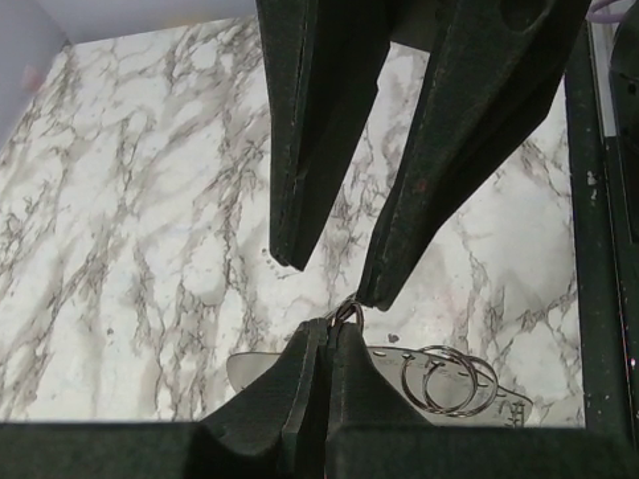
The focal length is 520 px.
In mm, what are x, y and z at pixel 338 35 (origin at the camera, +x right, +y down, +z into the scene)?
(5, -47, 123)

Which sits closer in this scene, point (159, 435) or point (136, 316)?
point (159, 435)

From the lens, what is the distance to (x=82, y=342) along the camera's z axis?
1.663ft

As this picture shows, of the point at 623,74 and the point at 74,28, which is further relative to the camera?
the point at 74,28

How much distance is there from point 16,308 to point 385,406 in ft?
1.91

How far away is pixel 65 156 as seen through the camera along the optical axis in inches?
26.68

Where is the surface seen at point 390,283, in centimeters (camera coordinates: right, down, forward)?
(1.8, 1.1, 13.0)

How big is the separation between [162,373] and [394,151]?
299mm

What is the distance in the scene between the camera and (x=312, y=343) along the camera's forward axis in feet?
0.40

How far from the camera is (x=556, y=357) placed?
0.36 m

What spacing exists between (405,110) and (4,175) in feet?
1.72

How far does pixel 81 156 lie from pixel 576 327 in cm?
59.3

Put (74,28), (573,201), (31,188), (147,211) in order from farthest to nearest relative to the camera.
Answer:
(74,28)
(31,188)
(147,211)
(573,201)

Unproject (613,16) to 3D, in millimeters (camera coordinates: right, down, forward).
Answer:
(291, -221, 503)

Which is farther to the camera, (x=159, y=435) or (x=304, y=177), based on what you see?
(x=304, y=177)

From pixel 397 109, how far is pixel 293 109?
1.441 ft

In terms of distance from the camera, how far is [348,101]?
142 mm

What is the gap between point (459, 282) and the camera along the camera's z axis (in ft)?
1.36

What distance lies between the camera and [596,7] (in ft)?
1.65

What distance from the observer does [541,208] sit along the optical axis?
1.401 feet

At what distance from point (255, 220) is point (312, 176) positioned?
388 mm

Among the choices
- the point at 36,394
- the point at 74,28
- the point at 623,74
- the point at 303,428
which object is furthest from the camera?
the point at 74,28

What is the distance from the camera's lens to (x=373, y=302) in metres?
0.13
